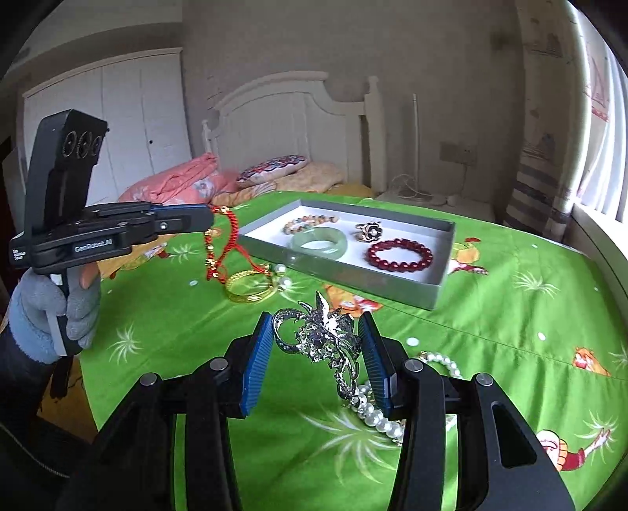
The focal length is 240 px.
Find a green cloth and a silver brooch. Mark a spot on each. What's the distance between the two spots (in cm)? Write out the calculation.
Green cloth: pixel (517, 323), depth: about 17.4 cm
Silver brooch: pixel (325, 336), depth: about 11.5 cm
Gap in the image plane: about 20.1 cm
Depth gap = 17.4 - 11.5 = 5.9 cm
Distance = sqrt(gap in the image plane^2 + depth gap^2) = sqrt(20.1^2 + 5.9^2) = 20.9 cm
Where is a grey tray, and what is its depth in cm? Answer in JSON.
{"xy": [415, 293], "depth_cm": 21.7}
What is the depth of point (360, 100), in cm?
99.1
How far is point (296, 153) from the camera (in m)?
1.315
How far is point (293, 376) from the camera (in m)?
0.175
